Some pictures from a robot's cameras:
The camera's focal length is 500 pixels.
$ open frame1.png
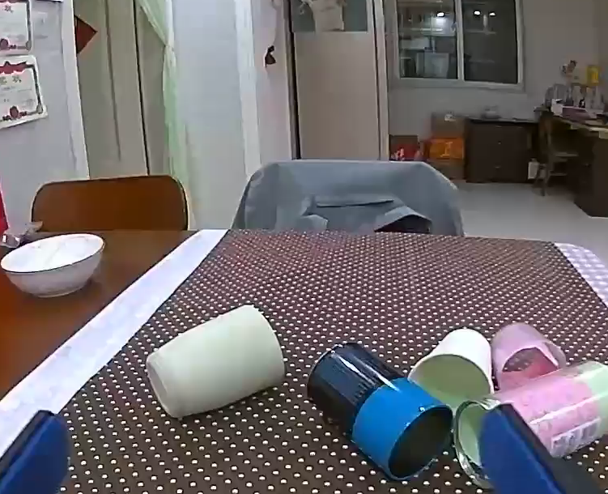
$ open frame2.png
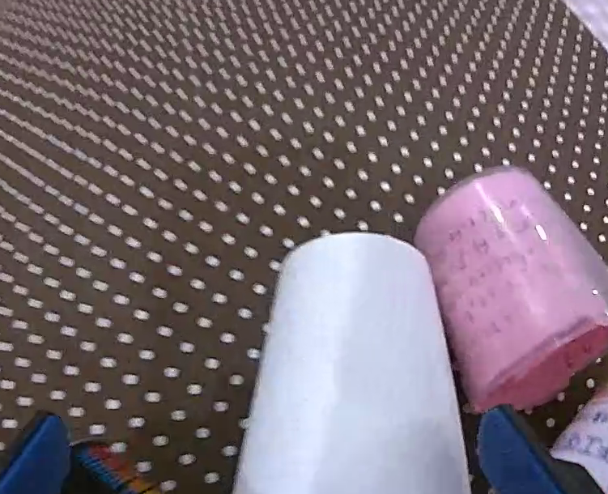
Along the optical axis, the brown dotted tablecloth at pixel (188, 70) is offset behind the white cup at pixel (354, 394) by 13.4cm.
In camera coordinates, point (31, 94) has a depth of 25.5cm.
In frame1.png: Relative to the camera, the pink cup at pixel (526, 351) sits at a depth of 39.2cm.
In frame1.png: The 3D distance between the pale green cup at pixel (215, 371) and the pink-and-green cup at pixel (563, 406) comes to 27.5cm.
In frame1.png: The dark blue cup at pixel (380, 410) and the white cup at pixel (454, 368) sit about 8.2cm from each other.
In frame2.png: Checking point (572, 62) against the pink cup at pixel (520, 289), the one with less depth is the pink cup at pixel (520, 289).
